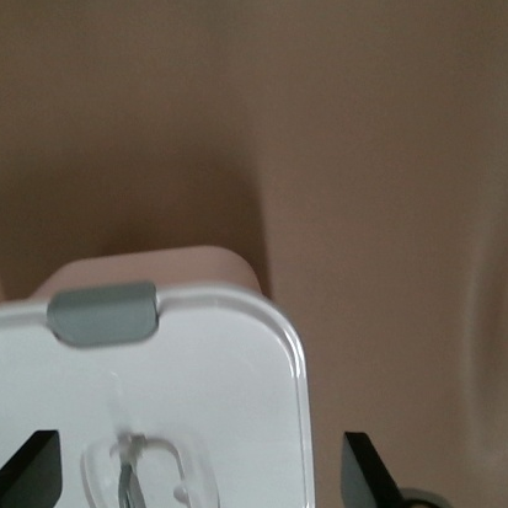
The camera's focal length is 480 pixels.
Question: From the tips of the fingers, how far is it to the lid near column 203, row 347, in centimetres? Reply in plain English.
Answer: From the fingertips, the distance to the lid near column 203, row 347 comes to 16 centimetres.

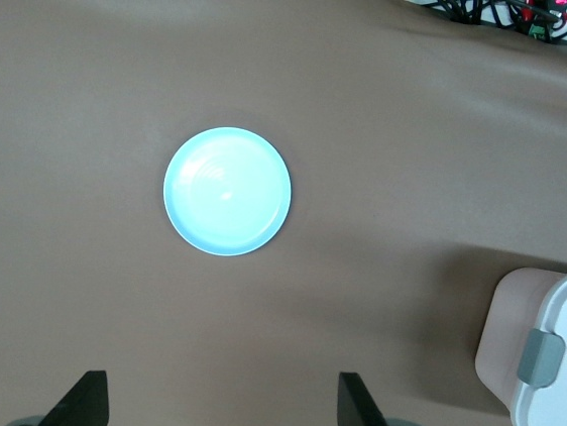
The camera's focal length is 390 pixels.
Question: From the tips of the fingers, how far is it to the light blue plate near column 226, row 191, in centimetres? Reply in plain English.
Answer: From the fingertips, the distance to the light blue plate near column 226, row 191 comes to 44 centimetres.

